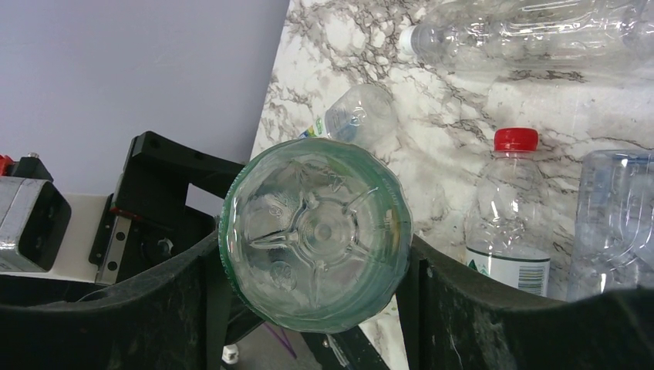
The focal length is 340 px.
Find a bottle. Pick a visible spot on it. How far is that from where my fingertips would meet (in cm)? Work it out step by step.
Where the fingertips would meet: pixel (314, 228), depth ≈ 14.9 cm
Bottle: pixel (507, 225), depth ≈ 30.8 cm
Forward = object depth - fingertip depth = 30.8 - 14.9 = 15.9 cm
Right of the fingertips ≈ 17.2 cm
Down from the fingertips ≈ 1.7 cm
Distance = sqrt(forward^2 + right^2 + down^2) = sqrt(15.9^2 + 17.2^2 + 1.7^2) = 23.5 cm
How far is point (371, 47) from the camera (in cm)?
46.1
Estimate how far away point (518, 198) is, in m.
0.302
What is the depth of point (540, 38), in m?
0.287
